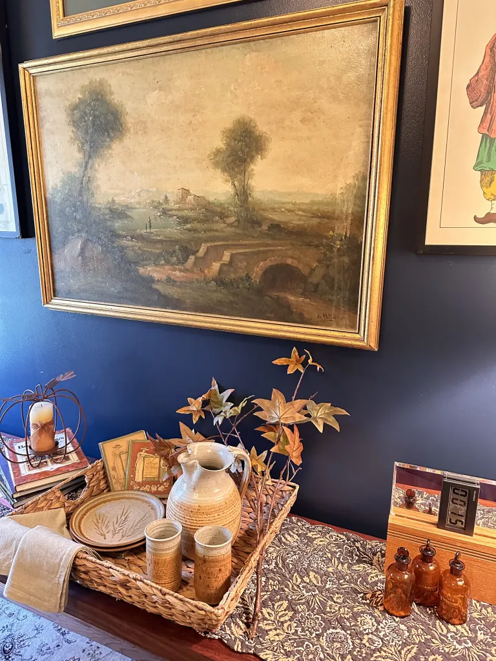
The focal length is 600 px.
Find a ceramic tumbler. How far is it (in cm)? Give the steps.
Position in the image: (212, 563)
Edge pixels: (210, 605), (214, 525)
Span in the image = √((214 - 210)² + (605 - 525)²) = 80 px
Physical span ≈ 13.4 cm
Distance from the camera = focal length × physical span / span in the image = 600 × 13.4 / 80 = 100.5 cm
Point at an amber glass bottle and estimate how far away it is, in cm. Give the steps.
Position in the image: (400, 585)
Edge pixels: (397, 616), (402, 547)
Span in the image = √((402 - 397)² + (616 - 547)²) = 69 px
Physical span ≈ 12.1 cm
Distance from the camera = focal length × physical span / span in the image = 600 × 12.1 / 69 = 105.2 cm
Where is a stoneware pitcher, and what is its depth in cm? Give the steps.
Position in the image: (208, 491)
Edge pixels: (186, 557), (222, 445)
Span in the image = √((222 - 186)² + (557 - 445)²) = 118 px
Physical span ≈ 21.7 cm
Distance from the camera = focal length × physical span / span in the image = 600 × 21.7 / 118 = 110.3 cm
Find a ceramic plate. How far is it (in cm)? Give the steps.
Position in the image: (115, 519)
Edge pixels: (71, 530), (163, 506)
Span in the image = √((163 - 71)² + (530 - 506)²) = 95 px
Physical span ≈ 20.1 cm
Distance from the camera = focal length × physical span / span in the image = 600 × 20.1 / 95 = 126.9 cm
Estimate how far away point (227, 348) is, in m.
1.34
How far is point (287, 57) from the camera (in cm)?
113.4
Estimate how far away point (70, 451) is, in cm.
144.1
